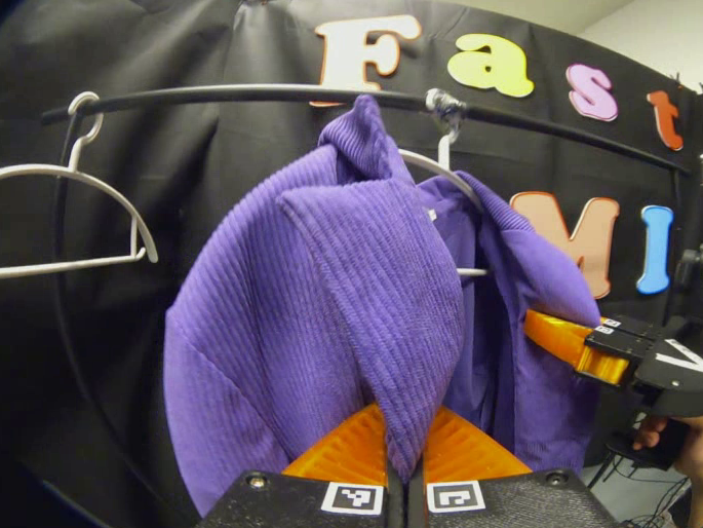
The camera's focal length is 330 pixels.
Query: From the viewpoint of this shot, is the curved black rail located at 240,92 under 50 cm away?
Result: yes
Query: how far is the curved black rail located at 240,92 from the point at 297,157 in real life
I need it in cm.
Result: 43.2 cm
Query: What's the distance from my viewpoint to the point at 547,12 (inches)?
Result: 47.9 in
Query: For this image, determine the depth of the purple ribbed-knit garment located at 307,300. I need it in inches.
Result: 5.5 in
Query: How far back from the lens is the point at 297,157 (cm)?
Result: 65.5 cm
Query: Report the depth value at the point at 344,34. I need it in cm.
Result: 62.6 cm
